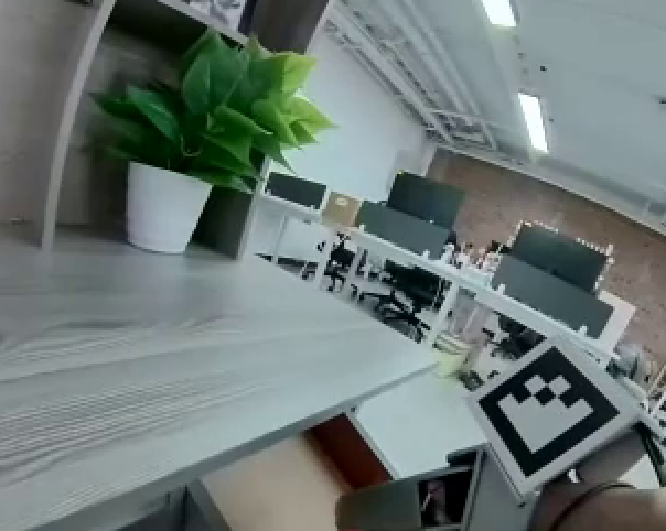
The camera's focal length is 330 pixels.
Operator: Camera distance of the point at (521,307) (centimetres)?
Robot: Maybe 195.6 cm.
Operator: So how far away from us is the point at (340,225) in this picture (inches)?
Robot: 113.4 in, roughly.
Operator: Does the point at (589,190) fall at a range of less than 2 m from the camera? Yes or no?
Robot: no
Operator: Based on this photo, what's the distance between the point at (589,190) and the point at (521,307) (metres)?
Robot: The distance is about 3.159 m.
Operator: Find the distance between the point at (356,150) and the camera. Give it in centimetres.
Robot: The point at (356,150) sits about 445.0 cm away.
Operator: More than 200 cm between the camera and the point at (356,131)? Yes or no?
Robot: yes
